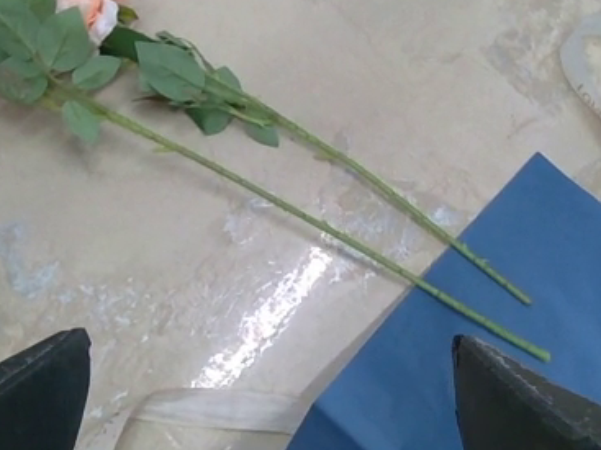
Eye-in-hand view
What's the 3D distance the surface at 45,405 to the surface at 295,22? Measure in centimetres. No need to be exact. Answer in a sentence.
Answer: In the real scene, the surface at 45,405 and the surface at 295,22 are separated by 45 cm, point to point.
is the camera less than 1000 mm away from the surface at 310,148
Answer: yes
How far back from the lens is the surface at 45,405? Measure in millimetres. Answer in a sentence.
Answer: From where the picture was taken, the surface at 45,405 is about 120 mm away.
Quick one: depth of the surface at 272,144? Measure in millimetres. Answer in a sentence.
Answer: From the lens, the surface at 272,144 is about 474 mm away.
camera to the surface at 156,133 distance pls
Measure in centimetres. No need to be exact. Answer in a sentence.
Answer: From the viewpoint of this photo, the surface at 156,133 is 47 cm away.
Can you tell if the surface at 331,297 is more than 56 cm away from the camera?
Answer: no
